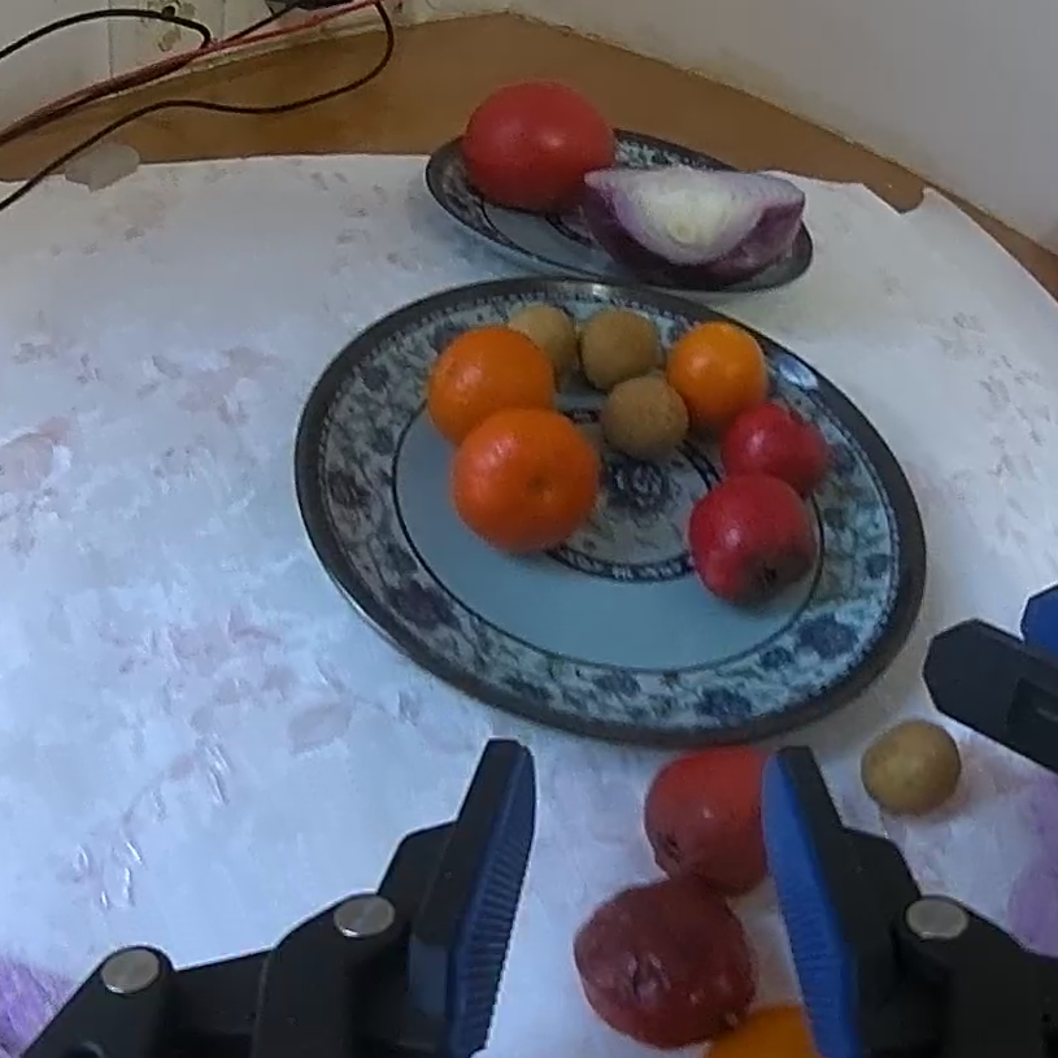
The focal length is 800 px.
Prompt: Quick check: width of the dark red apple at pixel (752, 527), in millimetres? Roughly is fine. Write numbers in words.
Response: Thirty-two millimetres

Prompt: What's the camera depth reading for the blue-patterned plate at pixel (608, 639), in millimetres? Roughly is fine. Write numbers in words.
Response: One hundred ninety millimetres

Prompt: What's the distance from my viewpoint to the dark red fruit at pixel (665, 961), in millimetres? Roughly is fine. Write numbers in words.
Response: One hundred twenty-one millimetres

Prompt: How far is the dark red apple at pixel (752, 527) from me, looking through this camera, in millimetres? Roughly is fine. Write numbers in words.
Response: One hundred eighty-eight millimetres

